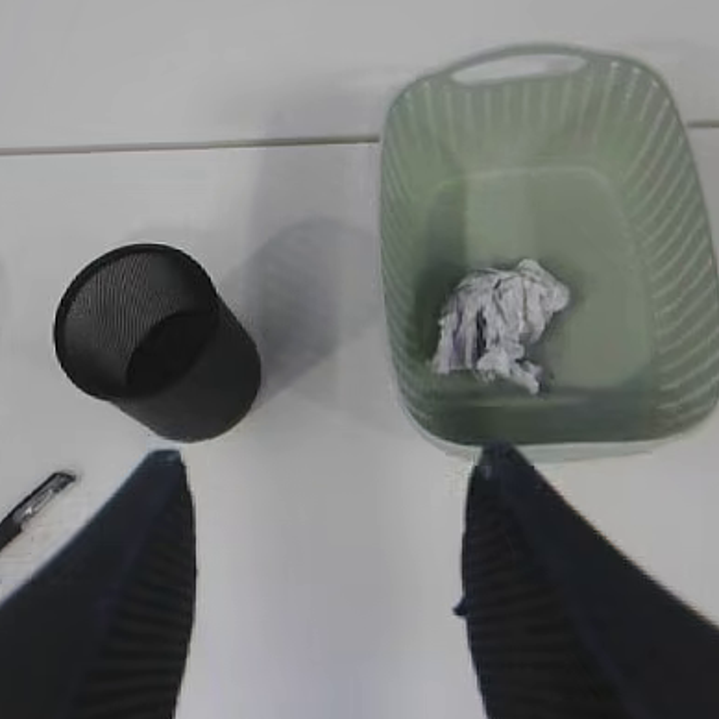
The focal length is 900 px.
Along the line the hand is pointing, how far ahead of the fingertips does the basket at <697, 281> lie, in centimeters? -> about 29.9 cm
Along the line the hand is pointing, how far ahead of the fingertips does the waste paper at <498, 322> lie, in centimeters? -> about 32.4 cm
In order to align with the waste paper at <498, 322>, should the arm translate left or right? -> right
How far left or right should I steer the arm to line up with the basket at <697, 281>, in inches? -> right 7.4 in
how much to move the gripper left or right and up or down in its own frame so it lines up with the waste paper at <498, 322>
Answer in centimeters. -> right 9.9 cm, down 14.4 cm
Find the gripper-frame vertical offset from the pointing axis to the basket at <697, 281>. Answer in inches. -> down 4.3 in
